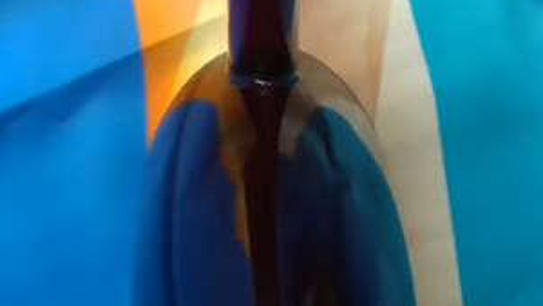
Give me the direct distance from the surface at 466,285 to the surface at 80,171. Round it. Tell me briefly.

Roughly 0.19 m in a straight line.

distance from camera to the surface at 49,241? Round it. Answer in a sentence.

The camera is 0.37 m from the surface at 49,241.

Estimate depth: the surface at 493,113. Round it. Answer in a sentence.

I'd say 0.37 m.

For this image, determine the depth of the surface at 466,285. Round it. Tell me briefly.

0.38 m, roughly.

